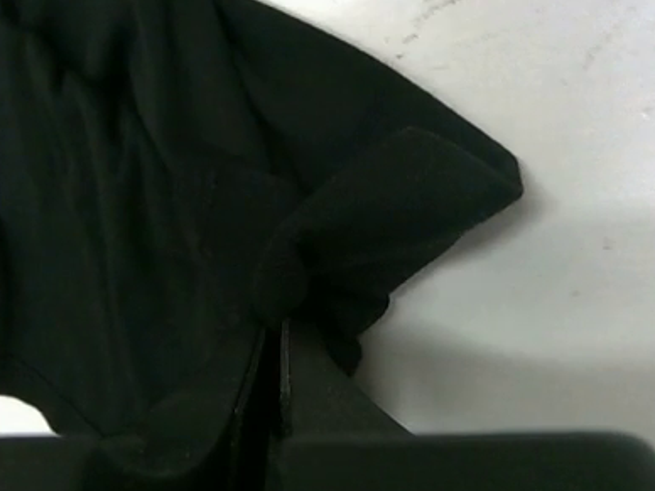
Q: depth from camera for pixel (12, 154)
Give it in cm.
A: ~26.1 cm
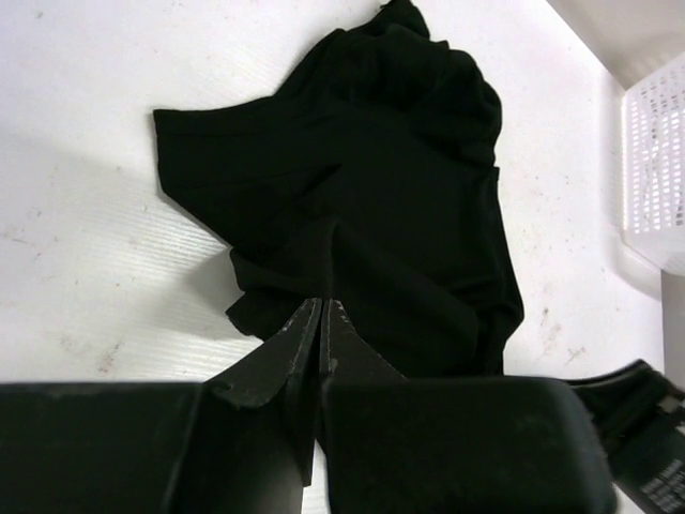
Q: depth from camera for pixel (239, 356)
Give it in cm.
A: ~26.5 cm
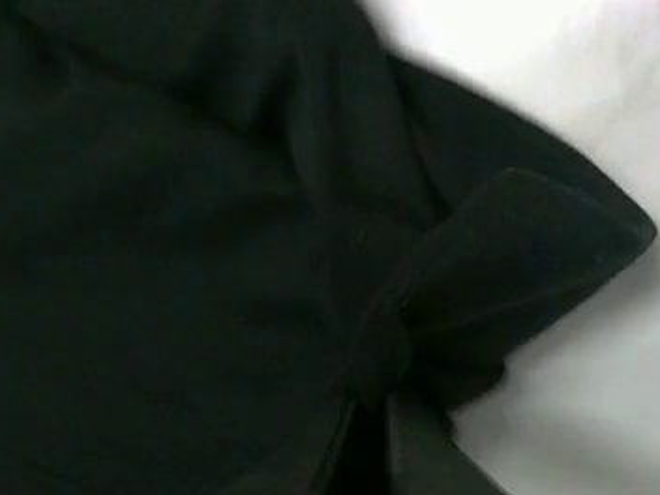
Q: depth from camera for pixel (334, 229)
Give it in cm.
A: ~19.9 cm
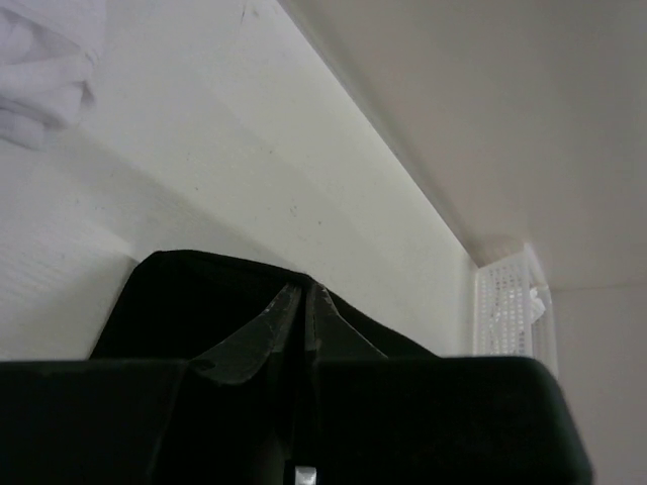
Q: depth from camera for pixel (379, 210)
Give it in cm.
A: ~53.0 cm
